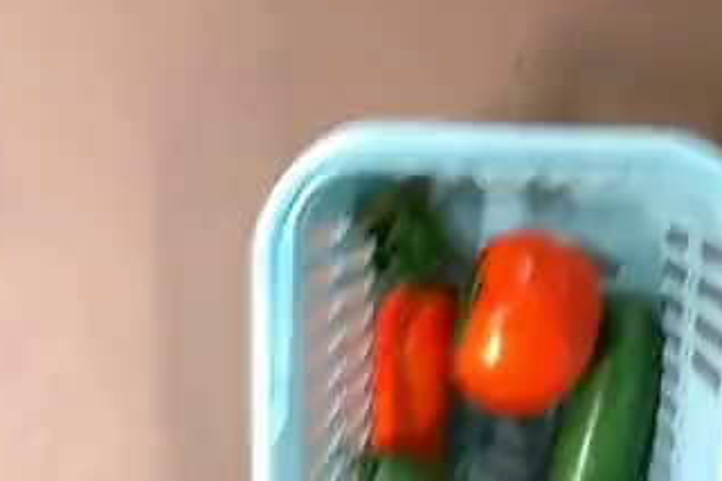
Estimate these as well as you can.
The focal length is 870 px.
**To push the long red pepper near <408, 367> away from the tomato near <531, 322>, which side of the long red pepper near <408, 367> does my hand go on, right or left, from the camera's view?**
Right.

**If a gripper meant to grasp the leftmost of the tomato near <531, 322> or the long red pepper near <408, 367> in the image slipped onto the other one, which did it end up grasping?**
The tomato.

